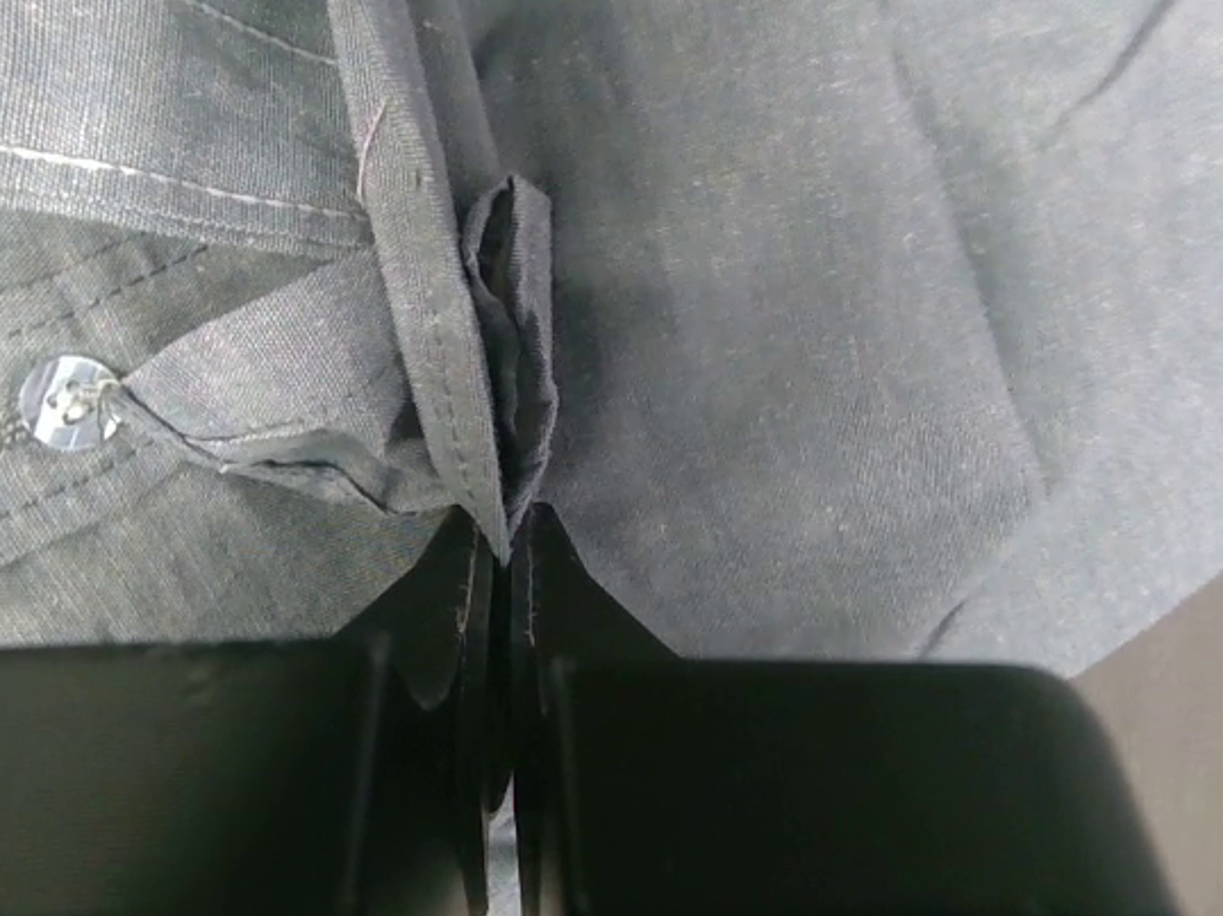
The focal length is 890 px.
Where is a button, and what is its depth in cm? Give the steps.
Location: (62, 412)
Edges: (69, 355), (69, 451)
Size in pixels = 451 − 355 = 96 px
Actual size ≈ 1.4 cm
Depth = focal length × actual size / size in pixels = 890 × 1.4 / 96 = 13.0 cm
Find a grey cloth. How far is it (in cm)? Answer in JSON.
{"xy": [860, 242], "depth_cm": 14.5}
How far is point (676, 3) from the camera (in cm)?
13.3
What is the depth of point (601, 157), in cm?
13.8
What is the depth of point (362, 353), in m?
0.12
